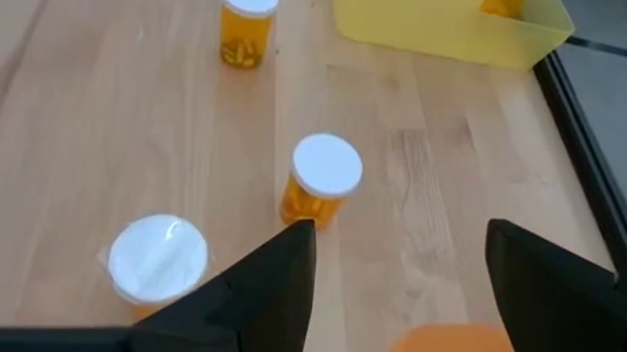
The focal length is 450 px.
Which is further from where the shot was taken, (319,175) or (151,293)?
(319,175)

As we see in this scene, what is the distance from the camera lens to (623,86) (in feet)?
6.859

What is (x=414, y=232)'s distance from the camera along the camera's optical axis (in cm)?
34.5

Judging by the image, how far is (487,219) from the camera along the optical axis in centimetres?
36.8

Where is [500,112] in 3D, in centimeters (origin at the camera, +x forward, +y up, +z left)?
(44.2, 6.4, -19.1)

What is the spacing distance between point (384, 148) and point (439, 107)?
0.086 m

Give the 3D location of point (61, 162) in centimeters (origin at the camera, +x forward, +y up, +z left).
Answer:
(31.2, 0.9, 16.5)

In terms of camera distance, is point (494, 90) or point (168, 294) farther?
point (494, 90)

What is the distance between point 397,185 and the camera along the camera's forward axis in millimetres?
365

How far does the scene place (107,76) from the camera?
35.6 cm

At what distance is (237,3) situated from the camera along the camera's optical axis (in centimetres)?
33.9

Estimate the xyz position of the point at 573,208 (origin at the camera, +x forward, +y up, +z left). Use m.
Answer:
(0.396, -0.031, -0.241)

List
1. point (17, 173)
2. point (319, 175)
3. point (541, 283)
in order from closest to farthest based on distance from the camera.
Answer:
point (541, 283), point (319, 175), point (17, 173)

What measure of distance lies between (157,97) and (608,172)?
411 millimetres

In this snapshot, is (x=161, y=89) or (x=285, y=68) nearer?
(x=161, y=89)

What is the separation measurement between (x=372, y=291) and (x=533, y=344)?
0.236m

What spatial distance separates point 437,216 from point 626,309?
0.304 meters

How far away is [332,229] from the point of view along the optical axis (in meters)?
0.331

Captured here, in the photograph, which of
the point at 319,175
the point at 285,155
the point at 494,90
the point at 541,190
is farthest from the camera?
the point at 494,90

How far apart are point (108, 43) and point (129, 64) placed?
2.7 cm

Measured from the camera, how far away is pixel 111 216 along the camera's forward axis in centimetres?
30.1

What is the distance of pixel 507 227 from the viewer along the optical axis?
0.094 metres

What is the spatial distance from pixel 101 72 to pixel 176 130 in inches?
3.01
